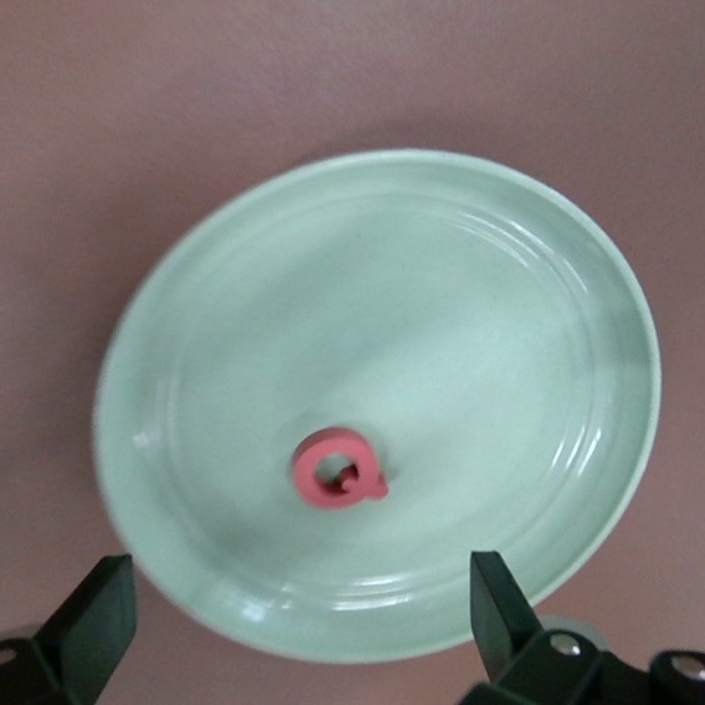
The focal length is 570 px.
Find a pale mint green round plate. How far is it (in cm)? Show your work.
Location: (456, 295)
Opposite edges: (123, 543), (629, 268)
Apparent span = √((629 − 123)² + (543 − 268)²) = 576 px
True span ≈ 19.4 cm
Distance from the camera = focal length × true span ÷ apparent span = 570 × 19.4 ÷ 576 = 19.2 cm
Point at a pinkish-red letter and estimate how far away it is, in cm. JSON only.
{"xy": [341, 467], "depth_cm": 22.2}
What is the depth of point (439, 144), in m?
0.188
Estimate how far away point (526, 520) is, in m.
0.239
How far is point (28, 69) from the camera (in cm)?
16.5
